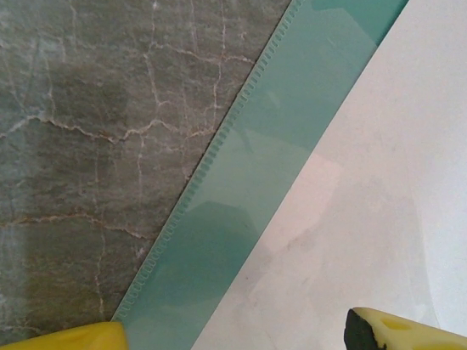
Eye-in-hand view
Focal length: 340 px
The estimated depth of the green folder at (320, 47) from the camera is 101 millimetres.
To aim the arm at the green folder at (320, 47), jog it 27 millimetres right and 70 millimetres up.
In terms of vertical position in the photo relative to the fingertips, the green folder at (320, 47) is further up.
